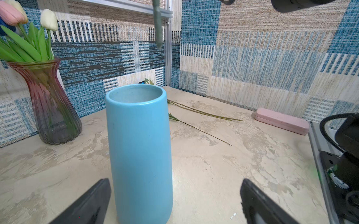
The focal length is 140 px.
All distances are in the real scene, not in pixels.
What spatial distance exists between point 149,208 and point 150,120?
0.420ft

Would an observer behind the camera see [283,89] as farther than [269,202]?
Yes

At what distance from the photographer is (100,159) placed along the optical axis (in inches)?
13.78

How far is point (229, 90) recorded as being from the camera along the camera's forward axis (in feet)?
2.38

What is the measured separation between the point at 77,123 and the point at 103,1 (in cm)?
39.7

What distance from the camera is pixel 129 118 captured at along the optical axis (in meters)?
0.14

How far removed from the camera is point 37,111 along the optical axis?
1.106 ft

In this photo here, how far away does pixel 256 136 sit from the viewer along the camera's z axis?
0.47 meters

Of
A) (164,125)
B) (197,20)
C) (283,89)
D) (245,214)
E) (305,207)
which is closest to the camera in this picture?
(245,214)

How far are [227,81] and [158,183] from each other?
0.65 metres

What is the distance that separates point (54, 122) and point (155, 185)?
36.6cm

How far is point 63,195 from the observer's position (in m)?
0.27

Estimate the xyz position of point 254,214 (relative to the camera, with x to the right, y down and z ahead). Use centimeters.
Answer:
(4.6, 5.8, 8.6)

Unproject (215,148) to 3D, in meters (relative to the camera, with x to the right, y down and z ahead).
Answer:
(0.107, 0.101, 0.413)

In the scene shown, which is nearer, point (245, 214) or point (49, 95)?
point (245, 214)

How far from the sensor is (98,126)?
18.46 inches

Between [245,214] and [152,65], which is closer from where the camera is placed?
[245,214]

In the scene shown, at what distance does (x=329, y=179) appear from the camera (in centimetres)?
33.8

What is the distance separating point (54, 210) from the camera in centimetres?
24.5

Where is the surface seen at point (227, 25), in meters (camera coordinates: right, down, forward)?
(0.216, -0.373, 0.626)

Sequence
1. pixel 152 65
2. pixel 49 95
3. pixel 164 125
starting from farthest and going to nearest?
pixel 152 65
pixel 49 95
pixel 164 125

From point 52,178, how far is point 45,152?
0.11m

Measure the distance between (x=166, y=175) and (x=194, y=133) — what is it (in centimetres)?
28.4
